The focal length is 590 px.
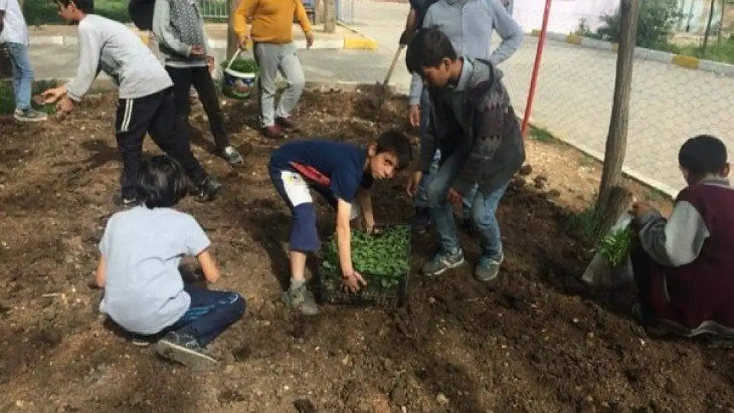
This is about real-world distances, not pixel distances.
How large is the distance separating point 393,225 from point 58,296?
1911 mm

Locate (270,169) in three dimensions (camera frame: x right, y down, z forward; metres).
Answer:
(-0.54, -0.21, 3.27)

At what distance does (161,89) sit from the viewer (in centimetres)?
409

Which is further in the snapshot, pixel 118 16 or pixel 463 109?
pixel 118 16

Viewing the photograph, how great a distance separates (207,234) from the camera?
13.0 ft

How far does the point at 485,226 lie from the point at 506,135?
0.55 m

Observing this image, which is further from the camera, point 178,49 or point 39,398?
point 178,49

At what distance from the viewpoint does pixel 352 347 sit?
2.95 meters

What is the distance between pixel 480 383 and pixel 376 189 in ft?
7.66

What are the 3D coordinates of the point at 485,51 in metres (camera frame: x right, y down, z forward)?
(0.88, -1.15, 4.35)

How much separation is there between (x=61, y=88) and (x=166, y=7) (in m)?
1.16

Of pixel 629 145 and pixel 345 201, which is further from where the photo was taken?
pixel 629 145

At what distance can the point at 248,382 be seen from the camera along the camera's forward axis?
2697 mm

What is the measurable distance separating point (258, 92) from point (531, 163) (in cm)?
314

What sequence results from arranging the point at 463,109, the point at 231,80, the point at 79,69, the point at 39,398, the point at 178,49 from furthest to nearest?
the point at 231,80 > the point at 178,49 > the point at 79,69 > the point at 463,109 > the point at 39,398

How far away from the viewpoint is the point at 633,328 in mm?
3135

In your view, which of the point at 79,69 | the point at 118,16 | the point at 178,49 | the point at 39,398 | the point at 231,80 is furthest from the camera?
the point at 118,16

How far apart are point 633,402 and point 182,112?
12.5 feet

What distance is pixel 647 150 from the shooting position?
633cm

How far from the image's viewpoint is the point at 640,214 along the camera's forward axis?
3098 millimetres

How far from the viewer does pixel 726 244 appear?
2.67 metres

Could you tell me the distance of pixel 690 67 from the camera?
1023 cm

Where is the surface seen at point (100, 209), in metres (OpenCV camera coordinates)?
(-1.93, 0.02, 4.25)
